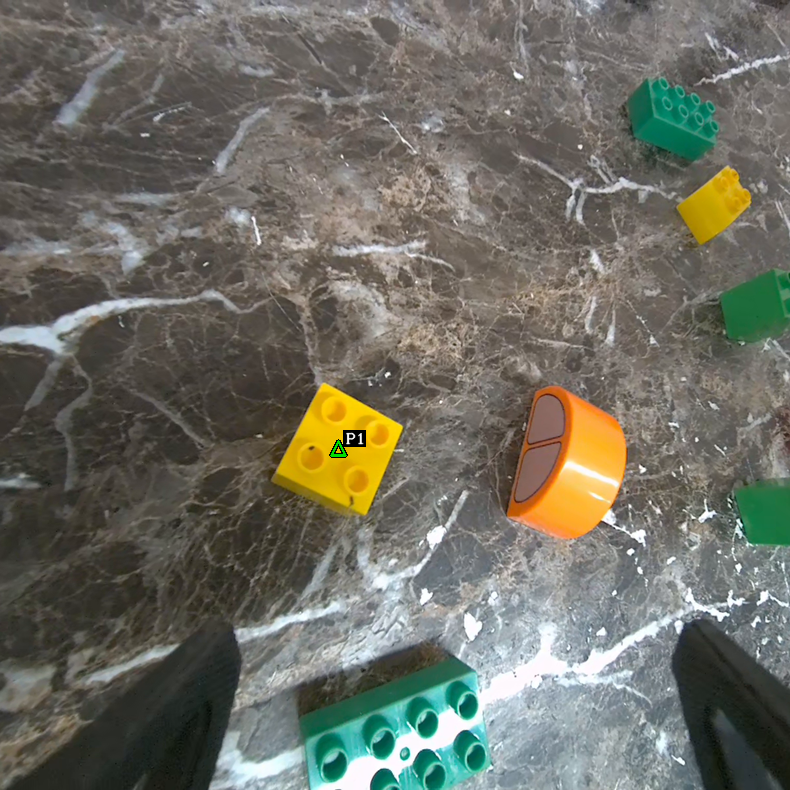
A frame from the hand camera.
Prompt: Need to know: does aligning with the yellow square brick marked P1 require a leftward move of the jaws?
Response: Yes

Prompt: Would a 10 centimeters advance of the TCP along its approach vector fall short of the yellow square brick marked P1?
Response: No

